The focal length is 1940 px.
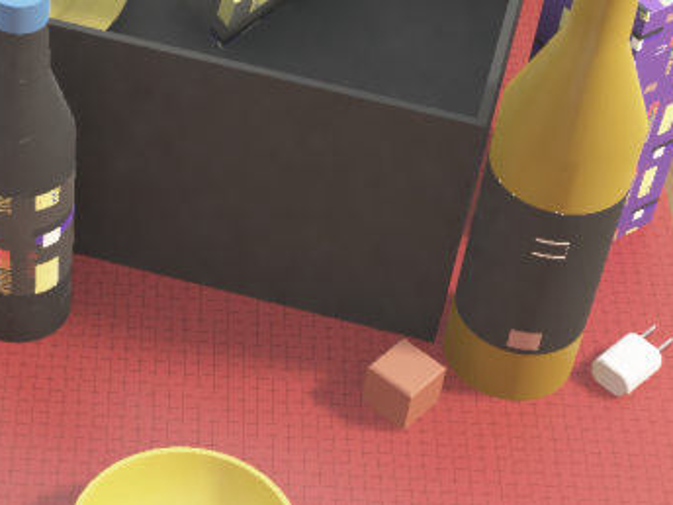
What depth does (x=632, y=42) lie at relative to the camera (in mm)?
1078

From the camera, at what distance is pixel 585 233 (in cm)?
102.0

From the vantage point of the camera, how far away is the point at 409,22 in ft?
4.388

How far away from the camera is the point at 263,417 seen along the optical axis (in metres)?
1.082

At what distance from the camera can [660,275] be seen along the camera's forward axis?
1.199 meters

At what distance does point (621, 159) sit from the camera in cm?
98.8
